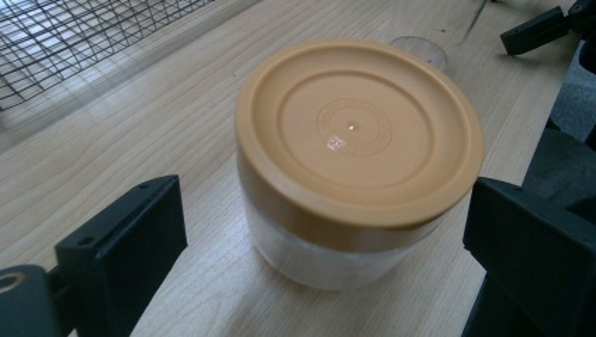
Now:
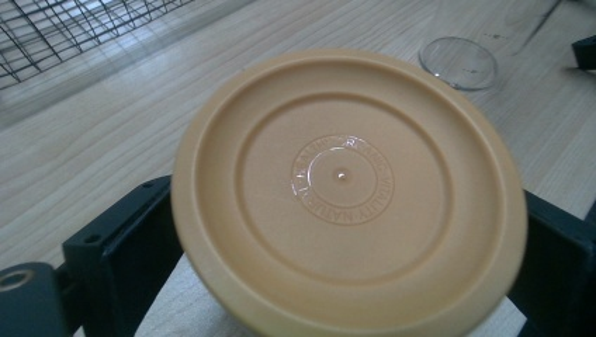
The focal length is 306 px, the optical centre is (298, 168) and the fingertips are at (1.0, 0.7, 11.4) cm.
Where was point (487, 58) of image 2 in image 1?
[437, 51]
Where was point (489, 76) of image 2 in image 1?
[442, 65]
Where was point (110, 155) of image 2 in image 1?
[124, 157]
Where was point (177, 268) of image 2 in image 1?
[202, 247]
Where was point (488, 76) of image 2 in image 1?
[441, 65]
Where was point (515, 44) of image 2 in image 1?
[457, 38]
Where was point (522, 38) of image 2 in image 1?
[462, 32]
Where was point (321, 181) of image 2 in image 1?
[339, 130]
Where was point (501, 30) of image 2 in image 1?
[445, 27]
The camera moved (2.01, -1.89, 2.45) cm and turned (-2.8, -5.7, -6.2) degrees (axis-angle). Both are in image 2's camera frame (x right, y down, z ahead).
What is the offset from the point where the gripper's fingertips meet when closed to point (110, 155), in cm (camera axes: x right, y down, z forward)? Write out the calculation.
In image 1: (124, 157)
Lens distortion: small
Without the rotation = (124, 157) rotated by (2.8, 5.7, 6.2) degrees = (164, 127)
Shift in x = 164 - 110 = 54 px
Pixels from centre = 164 - 298 = -134 px
Depth = (focal length × move right - pixels from centre × move ahead) / shift = (306 × 2.01 - (-134) × 2.45) / 54 = (615.06 - (-328.3)) / 54 = 943.36 / 54 = 17.5 cm
Right of the camera = (x - centre x) × depth / focal length = (110 - 298) × 17.5 / 306 = -10.8 cm
Down from the camera = (y - centre y) × depth / focal length = (155 - 168) × 17.5 / 306 = -0.7 cm
From the fingertips = (right, down, depth) - fingertips = (-10.8, -0.7, 17.5) - (1.0, 0.7, 11.4) = (-11.8, -1.4, 6.1) cm
Between the fingers? no
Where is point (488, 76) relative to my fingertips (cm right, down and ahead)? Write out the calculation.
In image 1: (441, 65)
Lens distortion: small, but the parallax is too slight for a reliable depth
Depth by eye ≈ 19.5 cm
Right of the camera ≈ 12.3 cm
Down from the camera ≈ -5.9 cm
From the fingertips = (right, down, depth) - fingertips = (12.3, -5.9, 19.5) - (1.0, 0.7, 11.4) = (11.3, -6.6, 8.1) cm
Between the fingers? no
